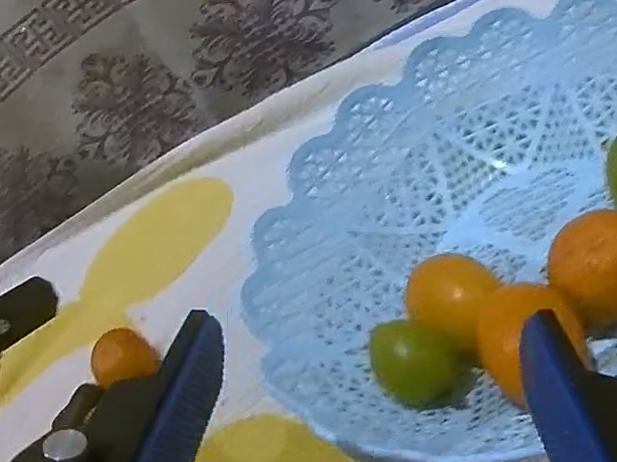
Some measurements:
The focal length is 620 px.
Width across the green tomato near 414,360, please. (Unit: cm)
3.2
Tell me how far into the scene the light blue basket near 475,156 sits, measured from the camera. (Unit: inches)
11.4
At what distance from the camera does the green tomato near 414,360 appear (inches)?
7.6
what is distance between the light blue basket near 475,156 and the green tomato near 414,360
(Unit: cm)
12.4
